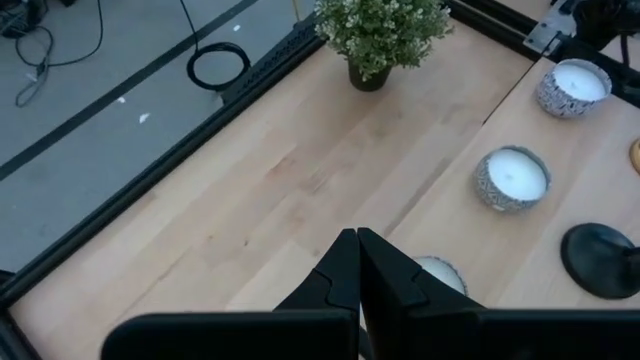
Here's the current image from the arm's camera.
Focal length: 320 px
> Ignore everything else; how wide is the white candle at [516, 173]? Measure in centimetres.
About 5.5 cm
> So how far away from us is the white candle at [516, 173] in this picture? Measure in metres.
About 0.302 m
